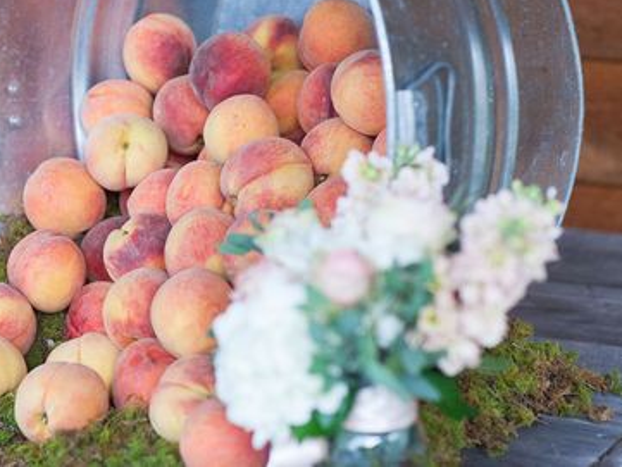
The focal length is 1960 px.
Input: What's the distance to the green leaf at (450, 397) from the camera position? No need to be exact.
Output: 1.3 m.
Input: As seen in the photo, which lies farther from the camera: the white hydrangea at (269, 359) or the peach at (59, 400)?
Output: The peach.
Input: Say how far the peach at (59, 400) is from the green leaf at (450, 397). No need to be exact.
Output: 0.4 m.
